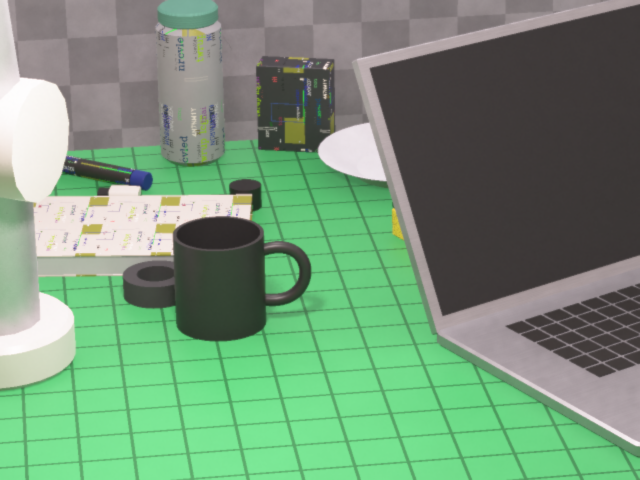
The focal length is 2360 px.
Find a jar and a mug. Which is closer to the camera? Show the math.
Jar: at (190, 82), depth ≈ 216.3 cm
Mug: at (227, 277), depth ≈ 182.6 cm
Depths: 182.6 < 216.3
Answer: mug
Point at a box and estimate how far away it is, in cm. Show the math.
Pixel: (295, 103)
Opposite edges: (295, 57), (295, 151)
Apparent size = 151 - 57 = 94 px
True size ≈ 8.9 cm
Distance from the camera = focal length × true size / apparent size = 2360 × 8.9 / 94 = 223.4 cm
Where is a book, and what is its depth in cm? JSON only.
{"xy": [118, 229], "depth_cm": 201.2}
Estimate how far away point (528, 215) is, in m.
1.890
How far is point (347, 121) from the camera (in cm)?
260.3
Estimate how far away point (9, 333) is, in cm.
178.0
